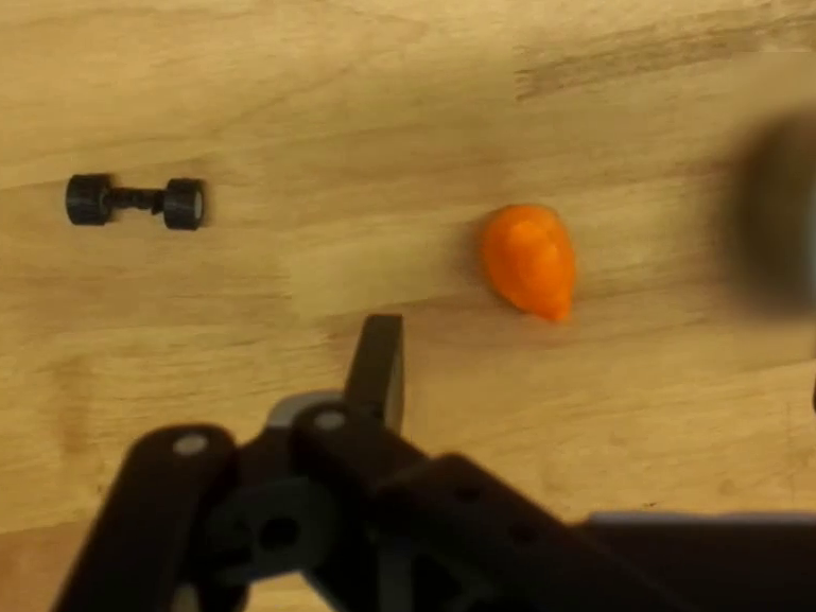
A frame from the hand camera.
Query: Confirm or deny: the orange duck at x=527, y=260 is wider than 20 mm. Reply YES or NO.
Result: YES
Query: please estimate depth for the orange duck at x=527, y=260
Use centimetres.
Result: 30.2
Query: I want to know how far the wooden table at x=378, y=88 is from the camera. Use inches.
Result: 12.7
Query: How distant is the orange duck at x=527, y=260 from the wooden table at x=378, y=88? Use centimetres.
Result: 9.6
